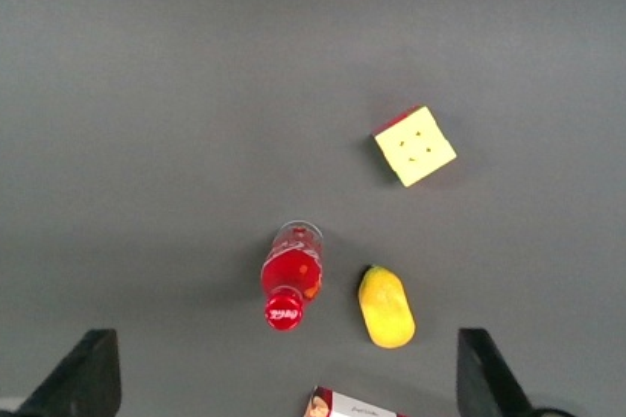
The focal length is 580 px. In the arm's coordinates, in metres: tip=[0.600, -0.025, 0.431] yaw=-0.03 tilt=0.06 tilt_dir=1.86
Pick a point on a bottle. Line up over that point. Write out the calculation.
Bottle: at (292, 264)
Going straight down, the gripper lands at: (319, 160)
Gap right in the image ≈ -0.021 m
Gap up in the image ≈ -0.072 m
Image right, in the arm's axes = (cos(yaw), sin(yaw)) = (cos(-0.03), sin(-0.03)) = (1.000, -0.030)
Image up, in the arm's axes = (-sin(yaw), cos(yaw)) = (0.030, 1.000)
Move = gap right × image right + gap up × image up = -0.021 × (1.000, -0.030) + (-0.072) × (0.030, 1.000) = (-0.023, -0.071) m
Target = tip + move = (0.600, -0.025) + (-0.023, -0.071) = (0.577, -0.096) m
Length of the move = √((-0.023)² + (-0.071)²) = 0.075 m
Lined up already (within 0.02 m)? 0.075 ≥ 0.02, so no
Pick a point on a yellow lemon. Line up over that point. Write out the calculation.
Yellow lemon: at (389, 320)
Going straight down, the gripper lands at: (319, 160)
Gap right in the image ≈ 0.067 m
Gap up in the image ≈ -0.155 m
Image right, in the arm's axes = (cos(yaw), sin(yaw)) = (cos(-0.03), sin(-0.03)) = (1.000, -0.030)
Image up, in the arm's axes = (-sin(yaw), cos(yaw)) = (0.030, 1.000)
Move = gap right × image right + gap up × image up = 0.067 × (1.000, -0.030) + (-0.155) × (0.030, 1.000) = (0.062, -0.157) m
Target = tip + move = (0.600, -0.025) + (0.062, -0.157) = (0.662, -0.182) m
Length of the move = √(0.062² + (-0.157)²) = 0.169 m
Lined up already (within 0.02 m)? 0.169 ≥ 0.02, so no
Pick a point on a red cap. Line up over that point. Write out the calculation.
Red cap: at (286, 306)
Going straight down, the gripper lands at: (319, 160)
Gap right in the image ≈ -0.022 m
Gap up in the image ≈ -0.087 m
Image right, in the arm's axes = (cos(yaw), sin(yaw)) = (cos(-0.03), sin(-0.03)) = (1.000, -0.030)
Image up, in the arm's axes = (-sin(yaw), cos(yaw)) = (0.030, 1.000)
Move = gap right × image right + gap up × image up = -0.022 × (1.000, -0.030) + (-0.087) × (0.030, 1.000) = (-0.025, -0.086) m
Target = tip + move = (0.600, -0.025) + (-0.025, -0.086) = (0.575, -0.111) m
Length of the move = √((-0.025)² + (-0.086)²) = 0.090 m
Lined up already (within 0.02 m)? 0.090 ≥ 0.02, so no
